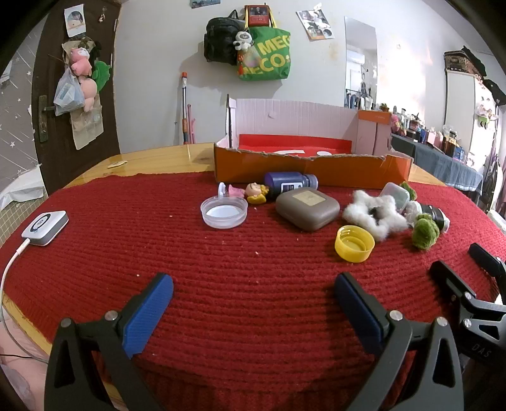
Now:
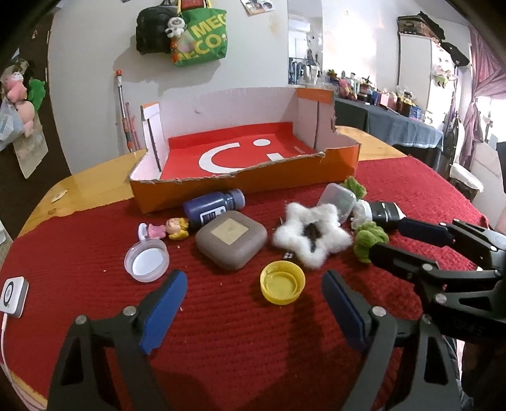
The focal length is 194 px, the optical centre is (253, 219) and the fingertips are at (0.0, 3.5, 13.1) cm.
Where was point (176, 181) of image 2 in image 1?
[262, 154]
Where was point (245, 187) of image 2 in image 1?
[317, 175]
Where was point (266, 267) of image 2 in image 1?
[340, 228]
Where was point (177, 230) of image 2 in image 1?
[257, 193]
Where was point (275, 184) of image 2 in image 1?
[341, 180]
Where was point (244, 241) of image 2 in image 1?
[323, 206]
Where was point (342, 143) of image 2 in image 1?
[398, 155]
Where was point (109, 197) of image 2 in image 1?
[176, 169]
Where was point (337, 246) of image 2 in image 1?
[397, 226]
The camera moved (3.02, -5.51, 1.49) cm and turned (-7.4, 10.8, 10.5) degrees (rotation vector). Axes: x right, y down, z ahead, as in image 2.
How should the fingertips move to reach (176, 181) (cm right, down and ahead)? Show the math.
Match in image 1: (262, 154)
Lens distortion: small
Corrected for the turn = (262, 154) rotated by (7.4, -10.8, -10.5) degrees = (210, 126)
Shift in y = 126 - 181 = -55 px
Pixels from centre = 126 - 219 = -93 px
Depth = (focal length × move down - pixels from centre × move ahead) / shift = (194 × (-5.51) - (-93) × 1.49) / (-55) = (-1068.94 - (-138.57)) / (-55) = -930.37 / (-55) = 16.9 cm
Right of the camera ≈ -7.2 cm
Down from the camera ≈ -3.5 cm
From the fingertips = (right, down, depth) - fingertips = (-7.2, -3.5, 16.9) - (0.0, 3.5, 13.1) = (-7.2, -7.0, 3.8) cm
Between the fingers? no
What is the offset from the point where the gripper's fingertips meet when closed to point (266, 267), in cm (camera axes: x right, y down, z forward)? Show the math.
Match in image 1: (340, 228)
Lens distortion: small
Corrected for the turn = (340, 228) rotated by (7.4, -10.8, -10.5) degrees = (298, 191)
Shift in y = 191 - 267 = -76 px
Pixels from centre = 191 - 219 = -28 px
Depth = (focal length × move down - pixels from centre × move ahead) / shift = (194 × (-5.51) - (-28) × 1.49) / (-76) = (-1068.94 - (-41.72)) / (-76) = -1027.22 / (-76) = 13.5 cm
Right of the camera = (x - centre x) × depth / focal length = (266 - 253) × 13.5 / 194 = 0.9 cm
Down from the camera = (y - centre y) × depth / focal length = (267 - 219) × 13.5 / 194 = 3.3 cm
From the fingertips = (right, down, depth) - fingertips = (0.9, 3.3, 13.5) - (0.0, 3.5, 13.1) = (0.9, -0.2, 0.4) cm
Between the fingers? maybe
